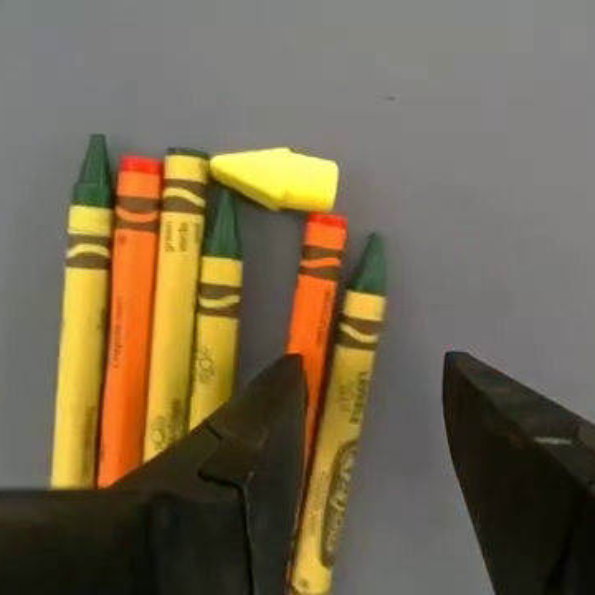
(1) Suppose the frame were flipped horizontally; would the orange crayon at (141, 167) then be leftward of the yellow cone-shaped cap at (283, 179)?
[1] no [2] yes
Solution: 1
(2) If this picture were projected onto a translucent screen, which side would the orange crayon at (141, 167) be on for someone watching from behind it: right or left?
[1] right [2] left
Solution: 1
(3) Which has less clearance from the photo's top edge, the yellow crayon at (328, 493) or the yellow cone-shaped cap at (283, 179)?
[1] the yellow crayon [2] the yellow cone-shaped cap
Solution: 2
(4) In a top-to-bottom list of what's in the photo, would the yellow crayon at (328, 493) be placed after the yellow cone-shaped cap at (283, 179)?
[1] yes [2] no
Solution: 1
